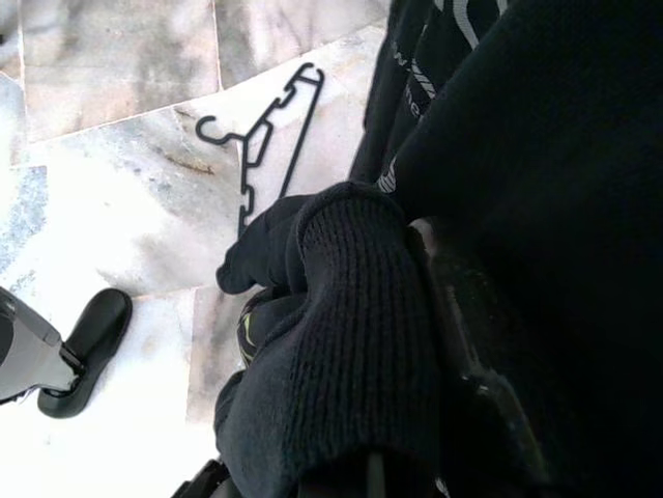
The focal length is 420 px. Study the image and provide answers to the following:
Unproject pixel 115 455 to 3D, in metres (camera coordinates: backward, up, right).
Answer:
(-0.594, -0.304, -0.308)

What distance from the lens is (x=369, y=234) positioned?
7.2cm

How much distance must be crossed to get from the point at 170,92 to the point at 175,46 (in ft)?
0.316

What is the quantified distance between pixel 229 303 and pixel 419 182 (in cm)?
59.5

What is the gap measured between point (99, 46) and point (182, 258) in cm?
42.4

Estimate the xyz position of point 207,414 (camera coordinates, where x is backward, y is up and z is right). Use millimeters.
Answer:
(-614, -253, -182)

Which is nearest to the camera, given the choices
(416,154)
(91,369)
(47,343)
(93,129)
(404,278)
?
(404,278)

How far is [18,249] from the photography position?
2.140ft

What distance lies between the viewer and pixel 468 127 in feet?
0.278

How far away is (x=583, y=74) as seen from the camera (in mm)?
69

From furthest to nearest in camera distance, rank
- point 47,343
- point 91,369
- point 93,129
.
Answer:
point 93,129, point 91,369, point 47,343

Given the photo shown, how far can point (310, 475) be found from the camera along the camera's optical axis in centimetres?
6.2

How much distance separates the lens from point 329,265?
0.228 ft

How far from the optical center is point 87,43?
74.5 centimetres

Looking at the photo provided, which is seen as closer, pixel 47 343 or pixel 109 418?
pixel 47 343

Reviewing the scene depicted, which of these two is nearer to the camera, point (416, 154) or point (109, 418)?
point (416, 154)

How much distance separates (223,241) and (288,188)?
13.9 centimetres

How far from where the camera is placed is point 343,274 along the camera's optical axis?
0.214 ft

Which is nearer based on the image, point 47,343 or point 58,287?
point 47,343

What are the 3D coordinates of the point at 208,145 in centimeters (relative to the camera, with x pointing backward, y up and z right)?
(-71.3, 16.5, -20.9)

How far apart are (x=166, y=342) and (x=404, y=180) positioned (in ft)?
2.038

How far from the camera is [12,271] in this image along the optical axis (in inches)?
25.37

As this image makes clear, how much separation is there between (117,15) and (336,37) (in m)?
0.402
